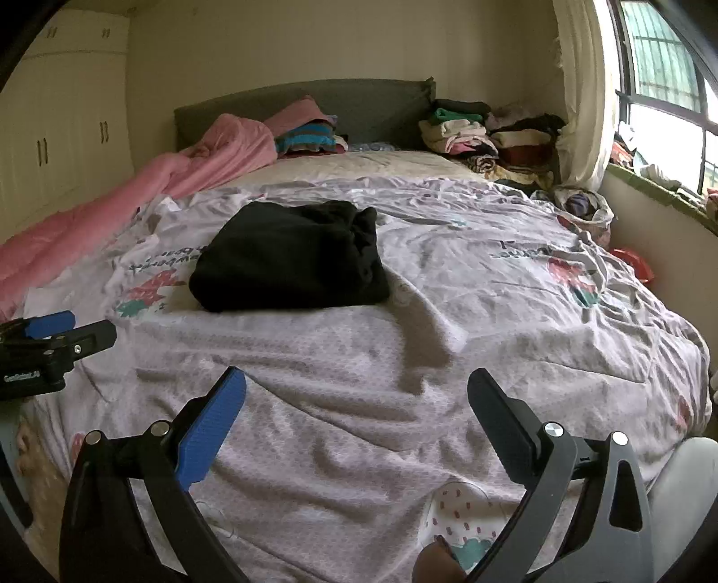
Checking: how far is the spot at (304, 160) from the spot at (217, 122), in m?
0.60 m

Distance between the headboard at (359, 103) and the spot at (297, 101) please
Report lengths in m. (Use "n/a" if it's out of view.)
0.46 m

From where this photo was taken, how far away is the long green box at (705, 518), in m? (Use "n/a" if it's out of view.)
n/a

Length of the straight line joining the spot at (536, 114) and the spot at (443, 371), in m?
2.15 m

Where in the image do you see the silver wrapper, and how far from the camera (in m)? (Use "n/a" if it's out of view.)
n/a

